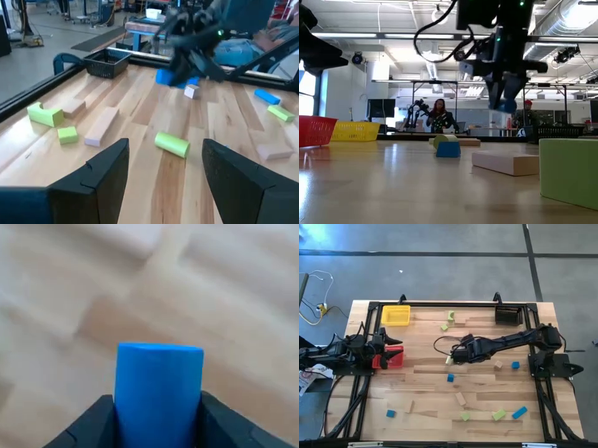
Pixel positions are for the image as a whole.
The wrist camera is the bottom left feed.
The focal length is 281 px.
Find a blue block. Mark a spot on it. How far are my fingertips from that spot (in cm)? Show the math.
Where the fingertips would meet: at (151, 405), depth ≈ 10.9 cm
Blue block: at (158, 388), depth ≈ 8.7 cm
Forward = object depth - fingertip depth = 8.7 - 10.9 = -2.2 cm
Right of the fingertips ≈ 0.0 cm
Down from the fingertips ≈ -0.9 cm
Straight-line distance = sqrt(forward^2 + right^2 + down^2) = sqrt((-2.2)^2 + 0.0^2 + (-0.9)^2) = 2.4 cm
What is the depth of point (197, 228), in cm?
22.1
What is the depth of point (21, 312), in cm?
19.0
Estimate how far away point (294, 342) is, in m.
0.224
